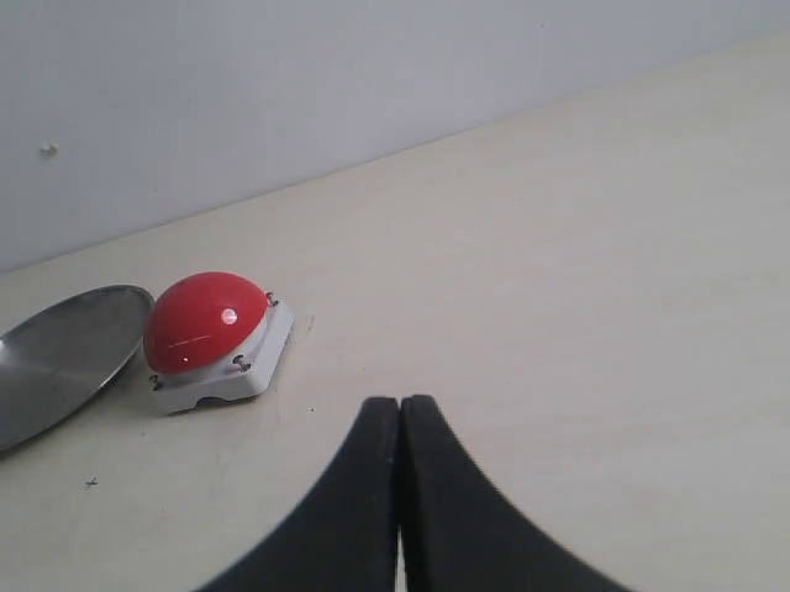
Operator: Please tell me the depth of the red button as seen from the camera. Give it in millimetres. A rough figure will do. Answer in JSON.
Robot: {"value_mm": 421}
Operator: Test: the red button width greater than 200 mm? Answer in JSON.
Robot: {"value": false}
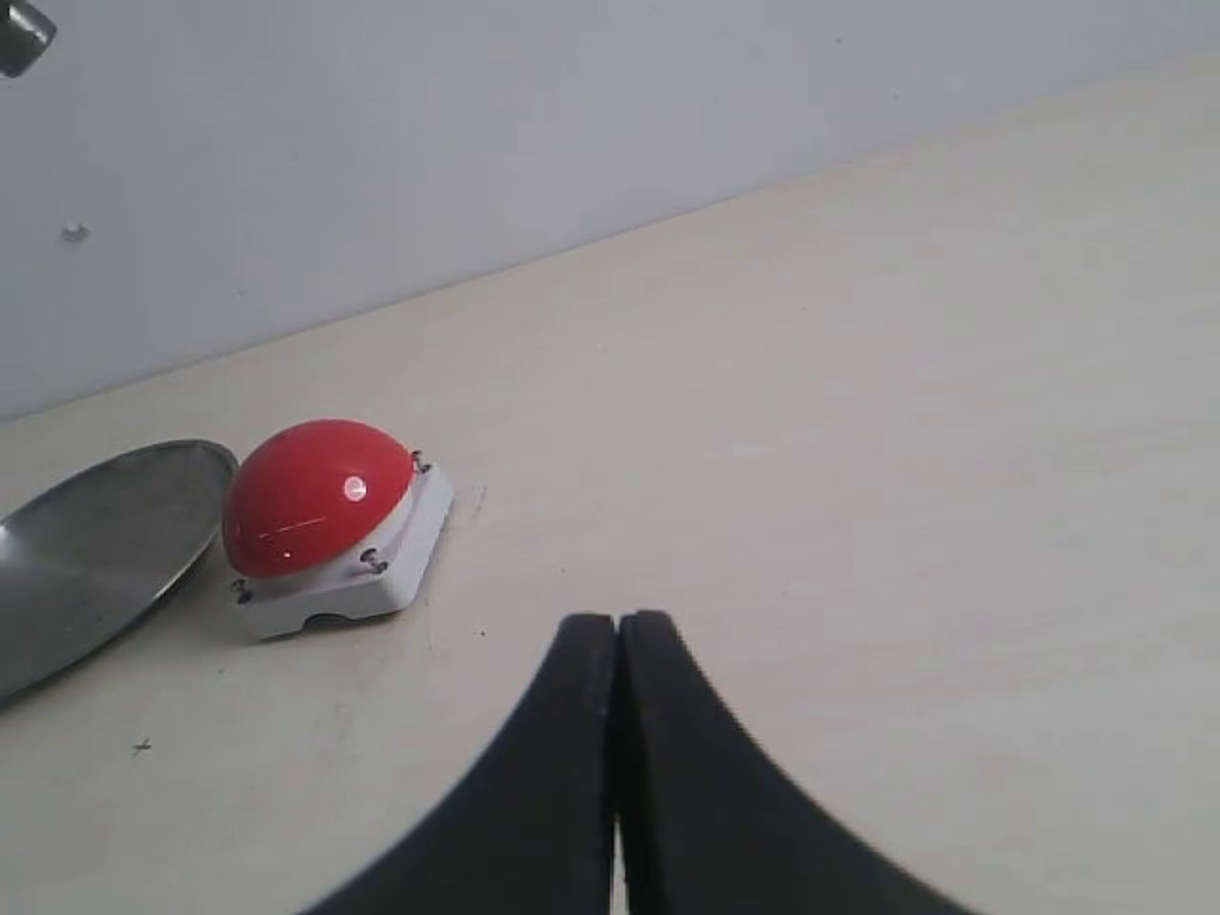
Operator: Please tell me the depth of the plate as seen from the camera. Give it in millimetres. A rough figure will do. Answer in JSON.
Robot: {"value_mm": 573}
